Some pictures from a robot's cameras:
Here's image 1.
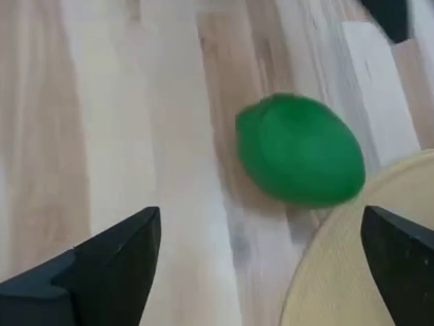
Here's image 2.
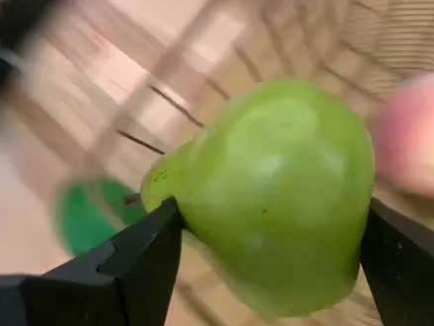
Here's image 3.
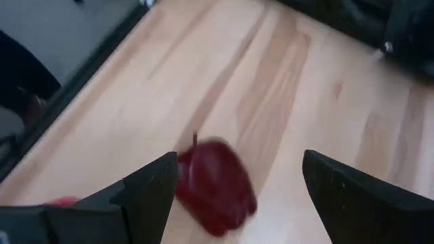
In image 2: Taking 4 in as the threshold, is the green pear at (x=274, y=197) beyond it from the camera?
No

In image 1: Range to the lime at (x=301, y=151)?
8.0 in

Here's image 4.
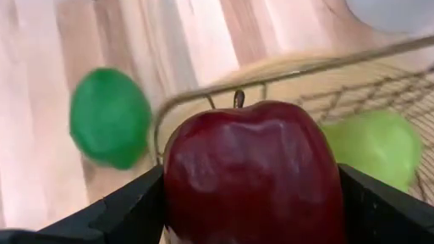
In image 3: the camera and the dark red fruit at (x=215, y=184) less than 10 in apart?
Yes

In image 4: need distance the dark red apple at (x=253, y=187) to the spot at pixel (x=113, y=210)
1.5 in

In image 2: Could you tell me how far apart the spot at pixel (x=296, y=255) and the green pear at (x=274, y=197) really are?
0.7 in

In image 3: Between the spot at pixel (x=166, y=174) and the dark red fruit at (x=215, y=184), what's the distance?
4.6 in

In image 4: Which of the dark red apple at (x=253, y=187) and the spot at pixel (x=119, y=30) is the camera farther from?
The spot at pixel (x=119, y=30)

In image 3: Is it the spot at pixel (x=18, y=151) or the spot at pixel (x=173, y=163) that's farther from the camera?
The spot at pixel (x=18, y=151)

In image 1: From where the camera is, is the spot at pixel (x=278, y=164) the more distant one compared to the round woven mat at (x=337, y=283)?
No

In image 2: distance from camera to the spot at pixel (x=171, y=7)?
13.0 in

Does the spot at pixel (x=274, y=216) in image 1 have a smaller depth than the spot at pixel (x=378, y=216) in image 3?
No

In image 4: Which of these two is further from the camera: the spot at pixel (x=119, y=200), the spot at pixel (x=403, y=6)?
The spot at pixel (x=403, y=6)

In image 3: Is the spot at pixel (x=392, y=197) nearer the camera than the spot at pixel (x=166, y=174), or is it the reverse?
The spot at pixel (x=392, y=197)

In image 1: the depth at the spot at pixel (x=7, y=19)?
9.7 in

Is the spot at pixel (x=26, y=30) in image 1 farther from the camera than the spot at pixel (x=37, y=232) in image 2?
No

